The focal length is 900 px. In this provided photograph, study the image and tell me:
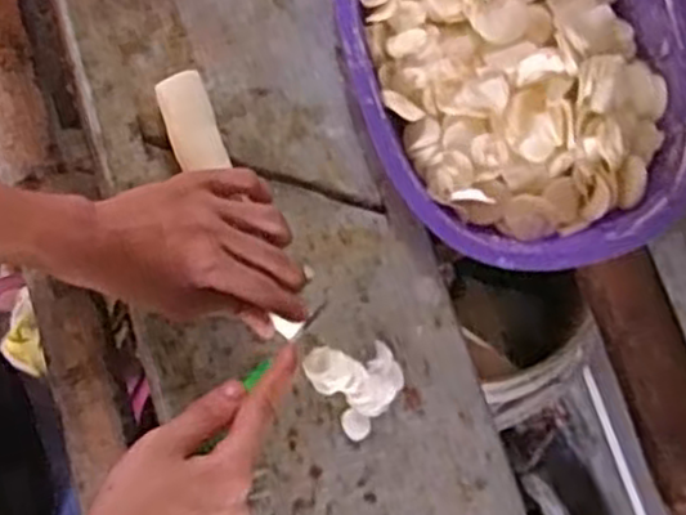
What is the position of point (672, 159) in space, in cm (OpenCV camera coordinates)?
(20.7, -6.7, 62.9)

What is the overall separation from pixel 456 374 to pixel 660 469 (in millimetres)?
167

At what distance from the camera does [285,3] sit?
25.16 inches

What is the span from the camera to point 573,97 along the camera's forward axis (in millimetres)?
628

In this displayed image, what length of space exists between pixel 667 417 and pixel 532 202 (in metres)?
0.175

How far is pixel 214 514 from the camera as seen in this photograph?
48.2 cm

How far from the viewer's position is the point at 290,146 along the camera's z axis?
2.051 ft

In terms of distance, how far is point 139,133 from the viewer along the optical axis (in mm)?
595

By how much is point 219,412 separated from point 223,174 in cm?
14.2

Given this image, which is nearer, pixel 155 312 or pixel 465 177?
pixel 155 312

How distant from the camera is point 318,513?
0.589 meters

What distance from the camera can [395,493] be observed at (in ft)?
1.983

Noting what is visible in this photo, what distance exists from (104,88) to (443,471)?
1.085 feet

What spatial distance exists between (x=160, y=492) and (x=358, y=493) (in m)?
0.164

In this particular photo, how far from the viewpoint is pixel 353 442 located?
0.602m

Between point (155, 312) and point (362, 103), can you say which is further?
point (362, 103)

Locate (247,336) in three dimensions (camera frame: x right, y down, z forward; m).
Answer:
(-0.063, 0.050, 0.596)

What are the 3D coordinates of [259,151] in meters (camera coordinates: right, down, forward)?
(-0.058, -0.074, 0.621)

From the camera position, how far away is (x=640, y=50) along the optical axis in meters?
0.649

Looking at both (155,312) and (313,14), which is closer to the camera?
(155,312)

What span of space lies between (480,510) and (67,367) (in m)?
0.275
